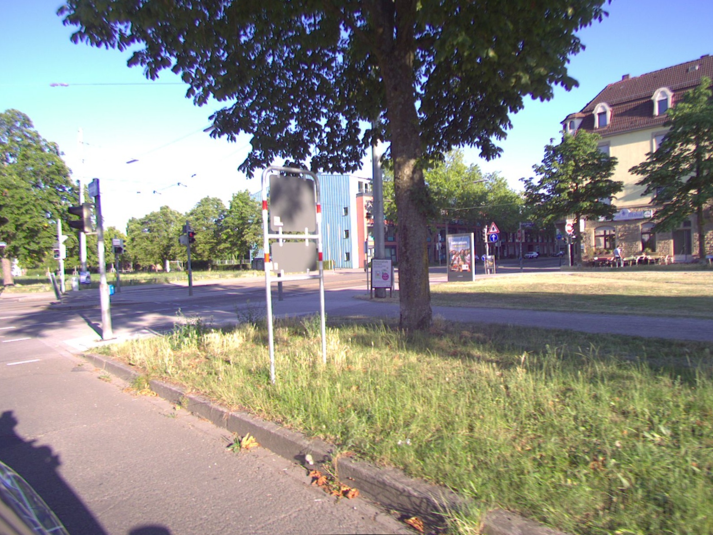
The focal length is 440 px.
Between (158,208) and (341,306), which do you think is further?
(158,208)

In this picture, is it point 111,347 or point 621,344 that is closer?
point 621,344

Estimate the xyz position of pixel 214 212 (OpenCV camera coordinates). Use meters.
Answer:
(-20.18, -7.63, 64.26)

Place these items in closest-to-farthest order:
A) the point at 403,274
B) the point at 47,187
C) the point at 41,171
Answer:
the point at 403,274
the point at 47,187
the point at 41,171

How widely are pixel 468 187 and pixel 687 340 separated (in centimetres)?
6358

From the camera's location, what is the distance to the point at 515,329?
725 centimetres

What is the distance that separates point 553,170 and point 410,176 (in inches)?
957

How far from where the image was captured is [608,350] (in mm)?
5700

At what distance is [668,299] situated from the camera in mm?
10974

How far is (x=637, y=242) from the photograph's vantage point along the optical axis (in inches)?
1462

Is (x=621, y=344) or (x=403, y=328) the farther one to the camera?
(x=403, y=328)

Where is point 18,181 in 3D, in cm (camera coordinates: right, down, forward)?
(-2370, -588, 3211)

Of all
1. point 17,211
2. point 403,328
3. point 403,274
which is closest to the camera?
point 403,274

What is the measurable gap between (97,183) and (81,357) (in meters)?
3.38

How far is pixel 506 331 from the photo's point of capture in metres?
7.26

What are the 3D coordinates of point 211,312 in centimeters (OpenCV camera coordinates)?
(-465, 140, 1453)

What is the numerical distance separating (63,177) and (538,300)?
3567 centimetres

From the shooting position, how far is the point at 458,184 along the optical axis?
2386 inches

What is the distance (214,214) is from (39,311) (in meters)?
46.4

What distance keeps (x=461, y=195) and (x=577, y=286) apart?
50.2 meters

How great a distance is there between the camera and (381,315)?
10.2m

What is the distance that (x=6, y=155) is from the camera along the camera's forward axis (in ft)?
116

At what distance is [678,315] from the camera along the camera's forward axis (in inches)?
316
